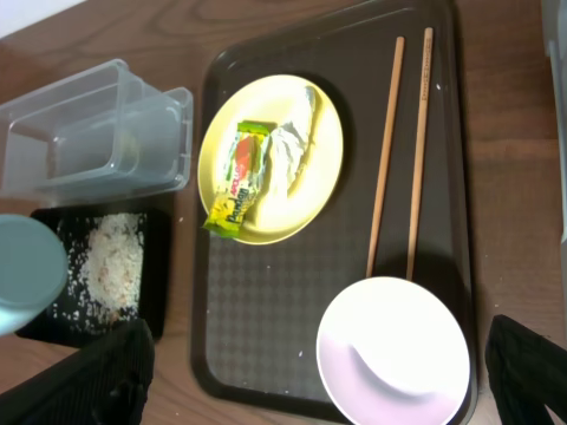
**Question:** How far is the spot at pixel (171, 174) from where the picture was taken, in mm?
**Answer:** About 491 millimeters.

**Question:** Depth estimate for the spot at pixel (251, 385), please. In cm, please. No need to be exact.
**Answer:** About 40 centimeters.

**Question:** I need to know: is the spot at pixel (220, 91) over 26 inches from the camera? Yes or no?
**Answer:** No.

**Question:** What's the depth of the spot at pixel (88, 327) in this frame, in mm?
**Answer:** About 553 millimeters.

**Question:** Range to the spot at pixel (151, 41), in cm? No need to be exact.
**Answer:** About 58 centimeters.

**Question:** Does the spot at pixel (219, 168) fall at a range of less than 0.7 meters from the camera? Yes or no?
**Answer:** Yes.

